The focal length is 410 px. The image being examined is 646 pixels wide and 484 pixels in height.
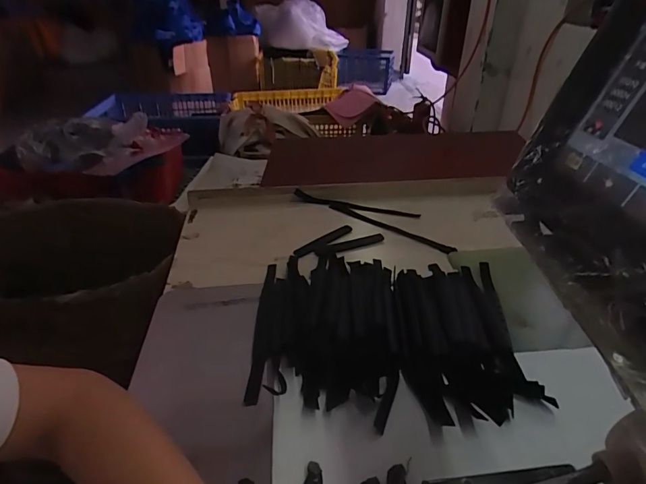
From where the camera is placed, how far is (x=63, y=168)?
1.036 metres

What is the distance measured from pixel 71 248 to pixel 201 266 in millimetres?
319

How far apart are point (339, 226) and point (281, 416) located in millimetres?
355

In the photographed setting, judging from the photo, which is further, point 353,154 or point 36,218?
point 353,154

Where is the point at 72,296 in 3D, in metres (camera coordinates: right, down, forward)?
(-0.327, 0.072, 0.539)

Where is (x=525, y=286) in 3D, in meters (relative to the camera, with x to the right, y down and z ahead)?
(0.255, 0.056, 0.518)

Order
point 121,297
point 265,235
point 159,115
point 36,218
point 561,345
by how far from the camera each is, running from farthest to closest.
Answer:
point 159,115 > point 36,218 > point 265,235 > point 121,297 > point 561,345

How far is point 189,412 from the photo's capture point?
0.394m

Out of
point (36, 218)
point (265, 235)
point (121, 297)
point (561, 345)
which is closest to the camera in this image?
point (561, 345)

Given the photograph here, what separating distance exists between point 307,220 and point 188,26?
2.151 meters

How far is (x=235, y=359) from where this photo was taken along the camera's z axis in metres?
0.449

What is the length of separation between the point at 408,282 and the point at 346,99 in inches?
90.53

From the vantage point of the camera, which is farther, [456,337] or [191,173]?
[191,173]

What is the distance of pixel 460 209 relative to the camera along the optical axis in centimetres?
74.0

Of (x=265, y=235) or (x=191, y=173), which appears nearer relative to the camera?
(x=265, y=235)

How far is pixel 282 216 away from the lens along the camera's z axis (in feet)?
2.330

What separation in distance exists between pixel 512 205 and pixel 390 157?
1025 mm

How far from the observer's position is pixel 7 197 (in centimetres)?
107.8

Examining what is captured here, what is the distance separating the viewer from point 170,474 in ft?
0.963

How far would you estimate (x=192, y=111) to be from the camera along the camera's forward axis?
2.272m

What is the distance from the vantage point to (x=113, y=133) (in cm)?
112.4

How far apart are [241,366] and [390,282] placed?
0.738 feet

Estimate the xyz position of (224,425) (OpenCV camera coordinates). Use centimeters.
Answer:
(-9.2, 17.2, 38.8)
